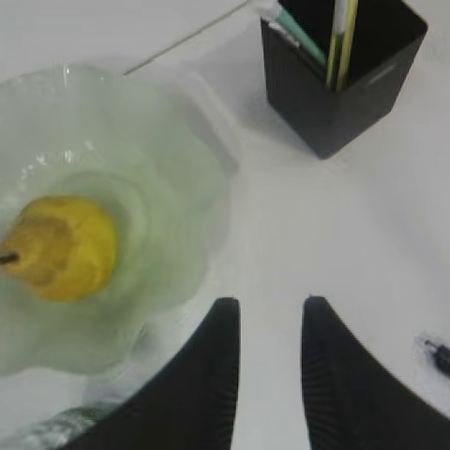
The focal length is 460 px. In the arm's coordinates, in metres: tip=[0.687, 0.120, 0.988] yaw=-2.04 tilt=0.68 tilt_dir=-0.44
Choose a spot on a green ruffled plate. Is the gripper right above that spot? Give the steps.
Green ruffled plate: pixel (182, 141)
Spot straight below the gripper: (274, 350)
Offset right in the image ~ -0.065 m
Offset up in the image ~ 0.139 m
Image right, in the arm's axes = (cos(yaw), sin(yaw)) = (cos(-2.04), sin(-2.04)) = (-0.452, -0.892)
Image up, in the arm's axes = (-sin(yaw), cos(yaw)) = (0.892, -0.452)
Move = offset right * image right + offset up * image up = -0.065 * (-0.452, -0.892) + 0.139 * (0.892, -0.452) = (0.153, -0.005) m
New position = tip + move = (0.687, 0.120) + (0.153, -0.005) = (0.840, 0.115) m
Length of the move = sqrt(0.153**2 + (-0.005)**2) = 0.153 m
Lined up (within 0.02 m)? 0.153 >= 0.02, so no
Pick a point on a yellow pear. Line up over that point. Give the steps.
Yellow pear: pixel (60, 247)
Spot straight below the gripper: (274, 350)
Offset right in the image ~ -0.130 m
Offset up in the image ~ 0.058 m
Image right, in the arm's axes = (cos(yaw), sin(yaw)) = (cos(-2.04), sin(-2.04)) = (-0.452, -0.892)
Image up, in the arm's axes = (-sin(yaw), cos(yaw)) = (0.892, -0.452)
Move = offset right * image right + offset up * image up = -0.130 * (-0.452, -0.892) + 0.058 * (0.892, -0.452) = (0.110, 0.090) m
New position = tip + move = (0.687, 0.120) + (0.110, 0.090) = (0.797, 0.210) m
Length of the move = sqrt(0.110**2 + 0.090**2) = 0.142 m
Already lined up (within 0.02 m)? 0.142 >= 0.02, so no
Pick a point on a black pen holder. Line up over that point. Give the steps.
Black pen holder: pixel (346, 74)
Spot straight below the gripper: (274, 350)
Offset right in the image ~ 0.051 m
Offset up in the image ~ 0.186 m
Image right, in the arm's axes = (cos(yaw), sin(yaw)) = (cos(-2.04), sin(-2.04)) = (-0.452, -0.892)
Image up, in the arm's axes = (-sin(yaw), cos(yaw)) = (0.892, -0.452)
Move = offset right * image right + offset up * image up = 0.051 * (-0.452, -0.892) + 0.186 * (0.892, -0.452) = (0.143, -0.130) m
New position = tip + move = (0.687, 0.120) + (0.143, -0.130) = (0.830, -0.010) m
Length of the move = sqrt(0.143**2 + (-0.130)**2) = 0.193 m
Already lined up (within 0.02 m)? 0.193 >= 0.02, so no
